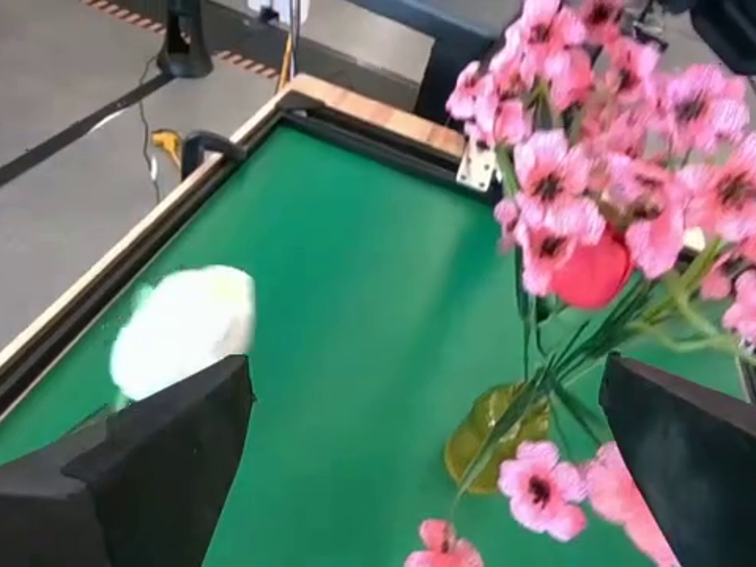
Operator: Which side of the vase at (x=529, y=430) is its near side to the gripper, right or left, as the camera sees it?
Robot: Left.
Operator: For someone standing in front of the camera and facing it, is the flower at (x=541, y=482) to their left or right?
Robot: Left.
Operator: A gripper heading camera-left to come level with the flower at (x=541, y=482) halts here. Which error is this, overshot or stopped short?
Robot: Overshot.
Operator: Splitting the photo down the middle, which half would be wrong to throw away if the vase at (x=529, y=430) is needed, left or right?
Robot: Right.
